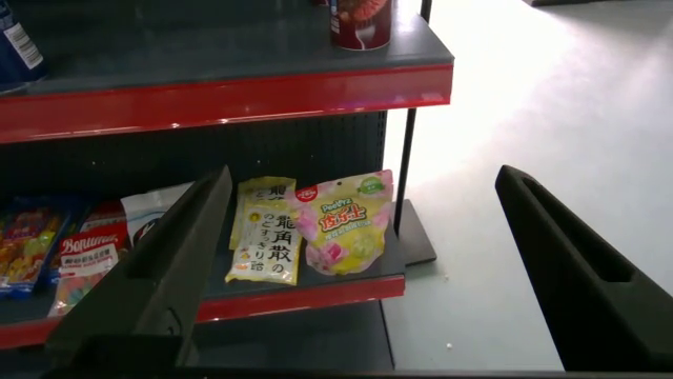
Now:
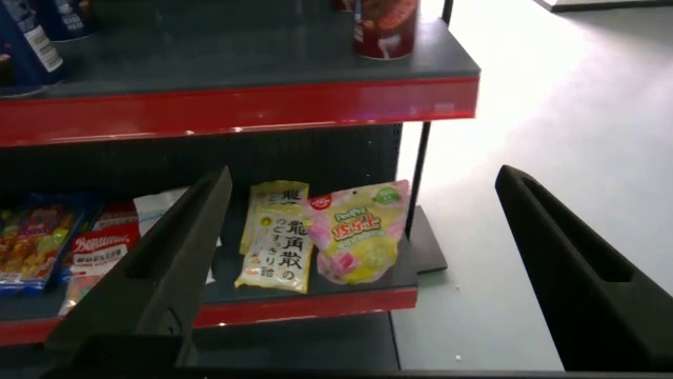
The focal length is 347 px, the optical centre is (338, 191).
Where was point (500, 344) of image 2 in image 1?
[489, 332]
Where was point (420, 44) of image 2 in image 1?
[395, 35]
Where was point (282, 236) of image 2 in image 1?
[271, 230]
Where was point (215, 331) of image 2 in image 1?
[207, 325]
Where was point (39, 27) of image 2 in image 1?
[18, 25]
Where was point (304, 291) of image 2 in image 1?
[294, 283]
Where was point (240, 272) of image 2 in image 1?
[230, 267]
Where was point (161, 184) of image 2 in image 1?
[148, 183]
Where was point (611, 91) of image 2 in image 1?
[592, 82]
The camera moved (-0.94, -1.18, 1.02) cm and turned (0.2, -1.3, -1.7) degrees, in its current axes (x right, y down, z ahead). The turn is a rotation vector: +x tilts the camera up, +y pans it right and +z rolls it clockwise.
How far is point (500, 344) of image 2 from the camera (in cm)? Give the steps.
Match in image 1: (489, 332)
Lens distortion: small
Corrected for the turn = (489, 332) rotated by (-0.2, 1.3, 1.7) degrees = (494, 339)
Disparity in x = 494 - 500 = -6 px, too small to triangulate
Estimated depth ≈ 104.2 cm
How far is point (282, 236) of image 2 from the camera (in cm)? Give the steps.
Match in image 1: (271, 230)
Lens distortion: small
Corrected for the turn = (271, 230) rotated by (-0.2, 1.3, 1.7) degrees = (278, 229)
Disparity in y = 229 - 236 = -7 px, too small to triangulate
Estimated depth ≈ 69.8 cm
